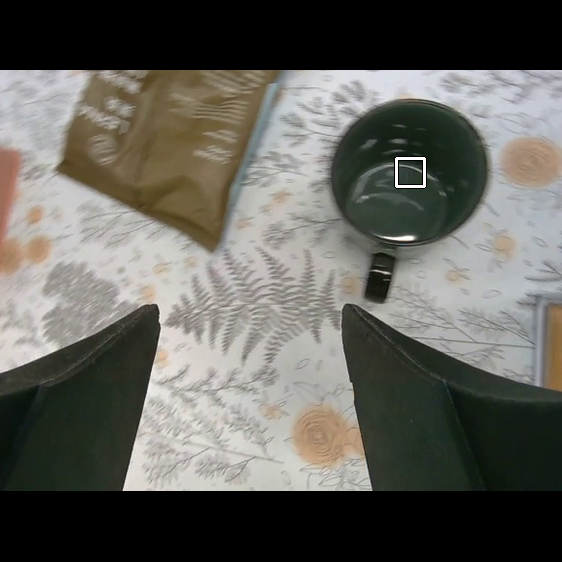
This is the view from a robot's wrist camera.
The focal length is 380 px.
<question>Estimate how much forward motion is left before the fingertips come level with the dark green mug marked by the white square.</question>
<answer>6.5 inches</answer>
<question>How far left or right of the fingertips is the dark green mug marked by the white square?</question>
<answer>right by 4.9 inches</answer>
